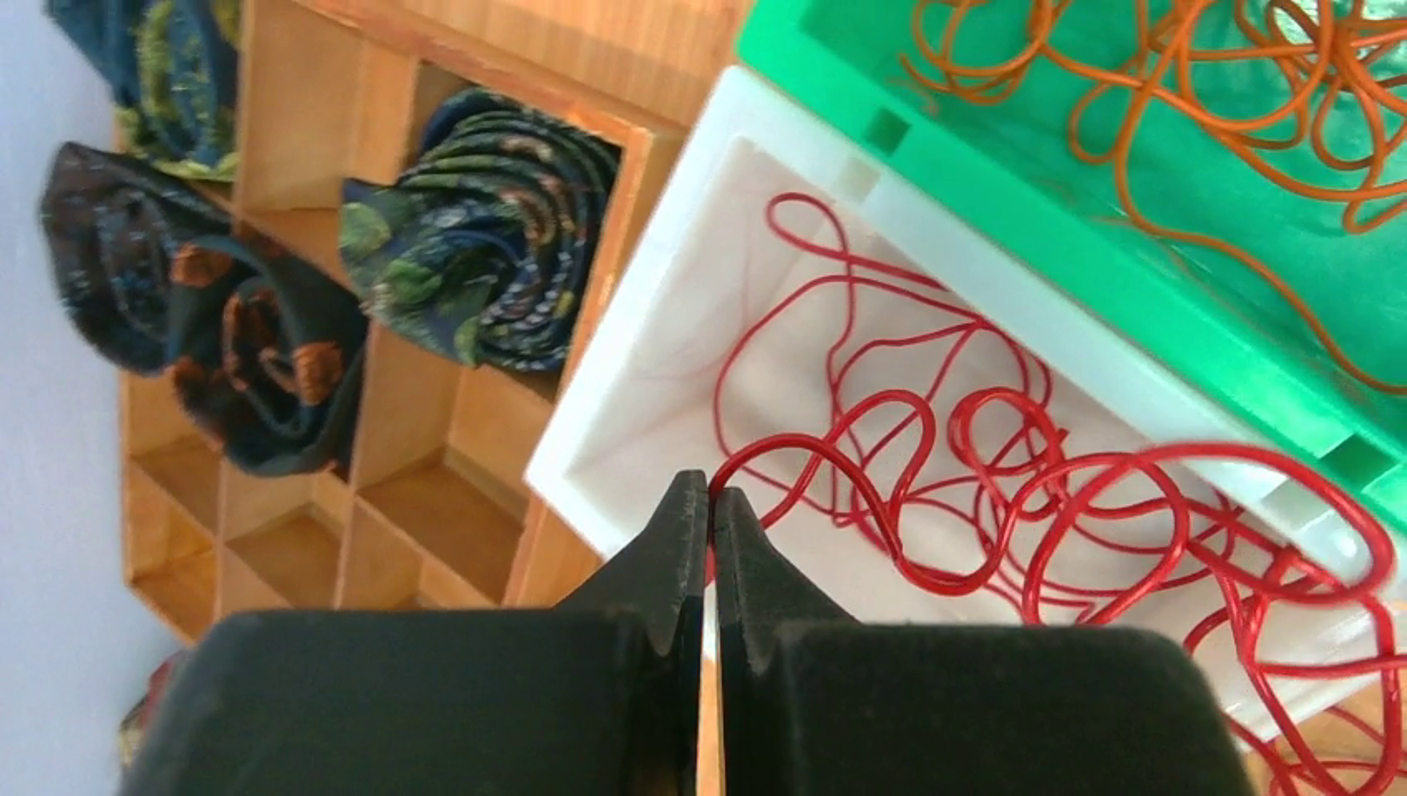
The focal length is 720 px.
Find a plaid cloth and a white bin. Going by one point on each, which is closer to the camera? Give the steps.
Plaid cloth: pixel (472, 239), depth ≈ 20.4 cm
White bin: pixel (710, 272), depth ≈ 17.4 cm
Compare the depths: 17.4 < 20.4
Closer: white bin
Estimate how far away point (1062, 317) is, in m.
0.120
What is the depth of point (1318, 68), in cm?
12.8
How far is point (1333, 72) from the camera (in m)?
0.147
